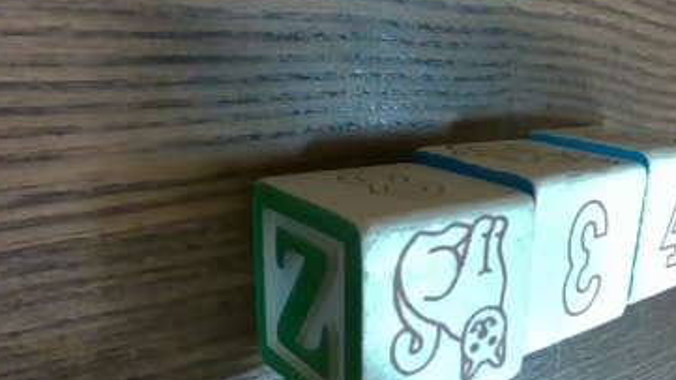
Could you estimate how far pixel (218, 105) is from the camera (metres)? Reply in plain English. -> Its depth is about 0.090 m.
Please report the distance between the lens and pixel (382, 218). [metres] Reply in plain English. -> Roughly 0.071 m from the viewpoint.
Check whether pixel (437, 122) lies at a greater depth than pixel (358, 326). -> Yes.
